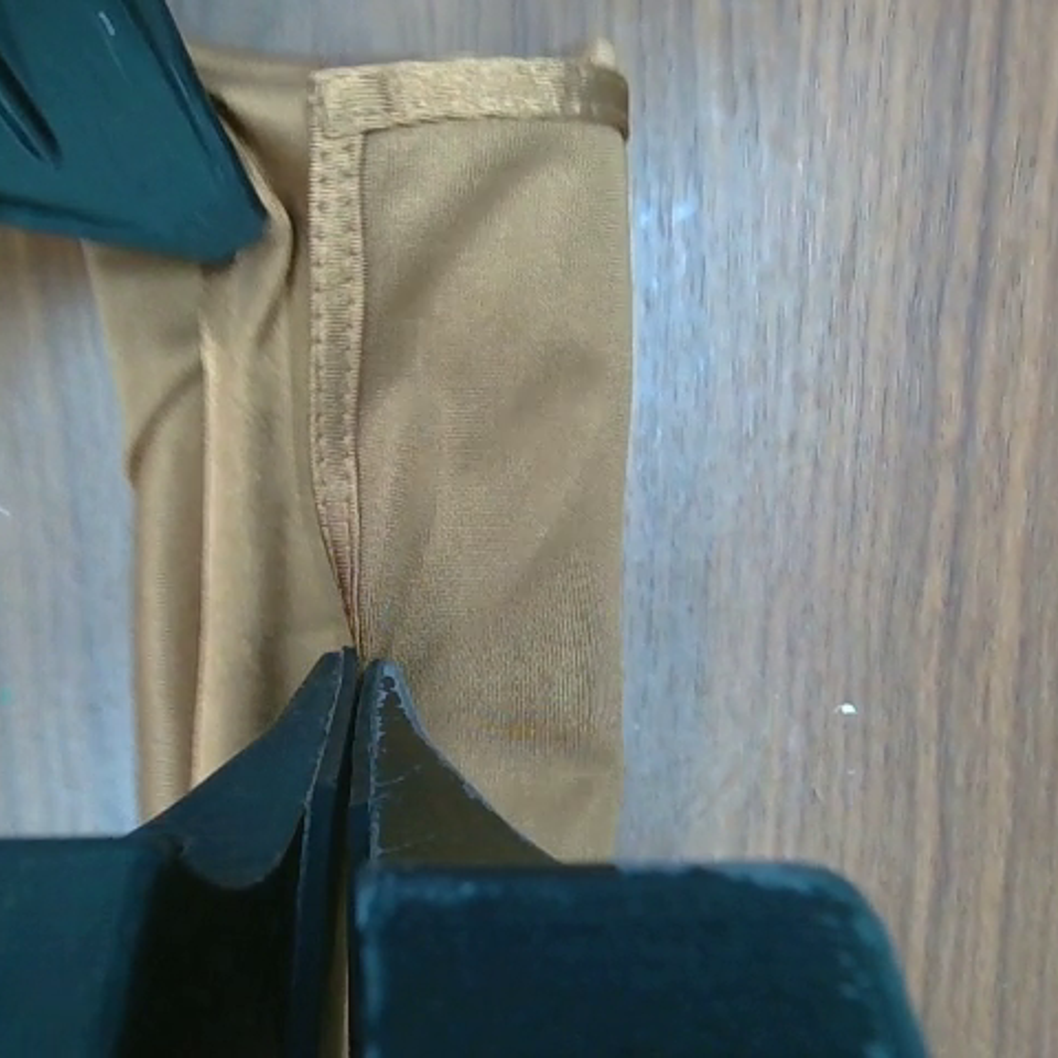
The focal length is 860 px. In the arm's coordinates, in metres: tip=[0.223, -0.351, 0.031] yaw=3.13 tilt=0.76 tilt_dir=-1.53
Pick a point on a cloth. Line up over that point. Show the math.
Cloth: pixel (378, 408)
Where the gripper would land: (369, 655)
Error right in the image ≈ 0.002 m
Error up in the image ≈ 0.046 m
Image right, in the arm's axes = (cos(yaw), sin(yaw)) = (cos(3.13), sin(3.13)) = (-1.000, 0.012)
Image up, in the arm's axes = (-sin(yaw), cos(yaw)) = (-0.012, -1.000)
Move = error right × image right + error up × image up = 0.002 × (-1.000, 0.012) + 0.046 × (-0.012, -1.000) = (-0.003, -0.046) m
Target = tip + move = (0.223, -0.351) + (-0.003, -0.046) = (0.220, -0.397) m
Length of the move = √((-0.003)² + (-0.046)²) = 0.046 m
Lined up to begin with (within 0.02 m)? 0.046 ≥ 0.02, so no
